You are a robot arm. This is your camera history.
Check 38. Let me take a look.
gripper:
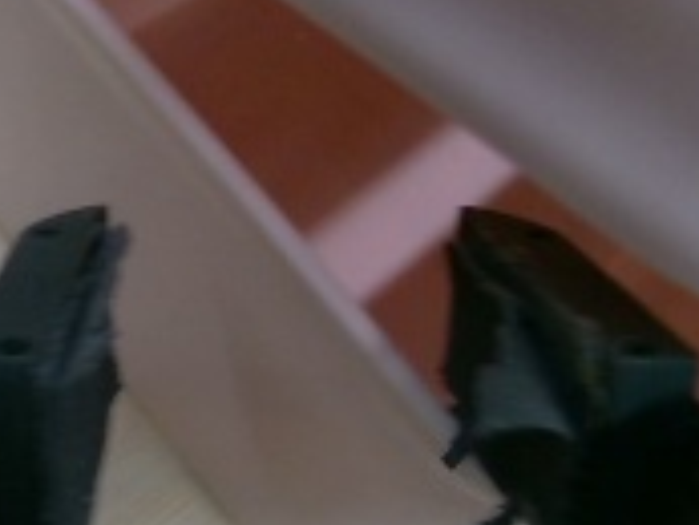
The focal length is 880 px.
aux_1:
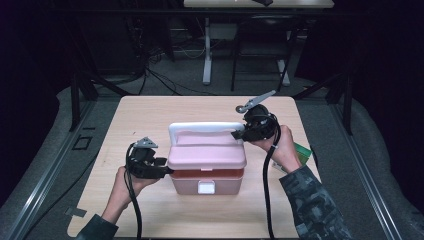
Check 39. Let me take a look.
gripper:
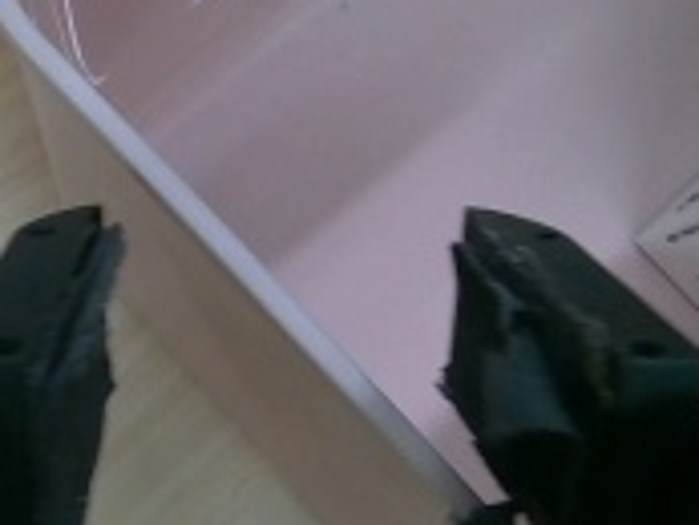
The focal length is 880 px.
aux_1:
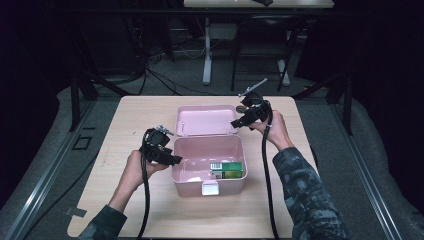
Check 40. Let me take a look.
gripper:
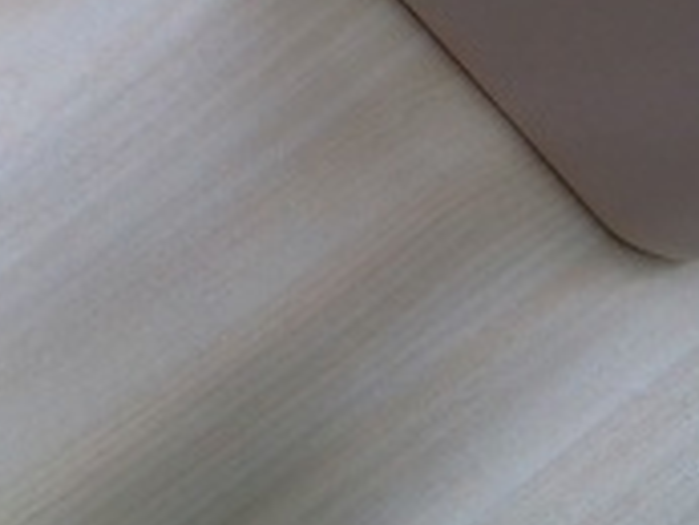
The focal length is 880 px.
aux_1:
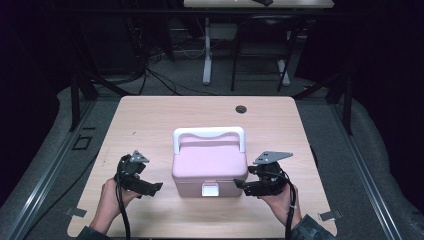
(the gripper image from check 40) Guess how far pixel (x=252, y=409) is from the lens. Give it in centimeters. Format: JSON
{"answer_cm": 17.0}

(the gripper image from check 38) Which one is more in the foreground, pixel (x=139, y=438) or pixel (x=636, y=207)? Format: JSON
{"answer": "pixel (x=636, y=207)"}

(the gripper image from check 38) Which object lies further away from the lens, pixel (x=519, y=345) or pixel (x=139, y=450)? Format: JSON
{"answer": "pixel (x=139, y=450)"}

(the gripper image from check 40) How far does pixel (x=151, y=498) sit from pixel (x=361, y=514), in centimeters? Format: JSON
{"answer_cm": 4.0}

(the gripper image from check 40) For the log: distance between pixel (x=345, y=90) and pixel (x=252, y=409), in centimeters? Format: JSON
{"answer_cm": 7.0}

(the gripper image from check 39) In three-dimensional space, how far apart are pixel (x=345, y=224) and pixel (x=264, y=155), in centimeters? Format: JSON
{"answer_cm": 2.7}

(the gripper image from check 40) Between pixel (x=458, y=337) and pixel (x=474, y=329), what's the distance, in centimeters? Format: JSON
{"answer_cm": 0.4}

